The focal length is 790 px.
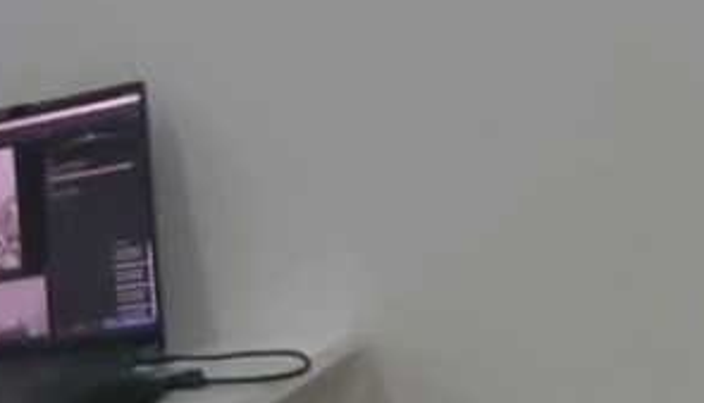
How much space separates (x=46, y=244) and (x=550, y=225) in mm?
467

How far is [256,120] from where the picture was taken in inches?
29.44

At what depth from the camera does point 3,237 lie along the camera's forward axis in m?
0.797

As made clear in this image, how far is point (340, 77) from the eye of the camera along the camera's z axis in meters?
0.721

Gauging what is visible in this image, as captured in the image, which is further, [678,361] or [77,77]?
[77,77]

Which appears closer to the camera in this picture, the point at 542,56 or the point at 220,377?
the point at 220,377

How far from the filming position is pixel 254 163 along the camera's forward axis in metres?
0.749

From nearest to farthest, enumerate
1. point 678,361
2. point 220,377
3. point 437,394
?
point 220,377, point 678,361, point 437,394

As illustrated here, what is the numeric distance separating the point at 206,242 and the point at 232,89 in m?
0.144

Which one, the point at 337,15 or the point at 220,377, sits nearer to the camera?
the point at 220,377

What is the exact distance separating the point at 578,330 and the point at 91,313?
0.441 metres

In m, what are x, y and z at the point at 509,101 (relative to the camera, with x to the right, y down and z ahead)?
(0.136, -0.085, 0.670)

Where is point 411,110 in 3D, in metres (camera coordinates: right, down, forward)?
(0.055, -0.078, 0.699)

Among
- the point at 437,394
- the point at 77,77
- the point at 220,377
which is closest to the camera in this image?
the point at 220,377

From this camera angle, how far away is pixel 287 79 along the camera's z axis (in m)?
0.738

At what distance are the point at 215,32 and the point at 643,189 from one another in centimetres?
41.1

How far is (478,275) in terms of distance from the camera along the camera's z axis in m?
0.678

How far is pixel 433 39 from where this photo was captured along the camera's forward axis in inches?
27.28

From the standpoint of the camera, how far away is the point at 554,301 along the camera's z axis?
0.655 m

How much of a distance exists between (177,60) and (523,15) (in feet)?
1.064

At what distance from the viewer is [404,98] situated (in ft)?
2.300

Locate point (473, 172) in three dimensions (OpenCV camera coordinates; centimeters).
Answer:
(10.7, -2.4, 68.0)

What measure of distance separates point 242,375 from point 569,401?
11.14 inches
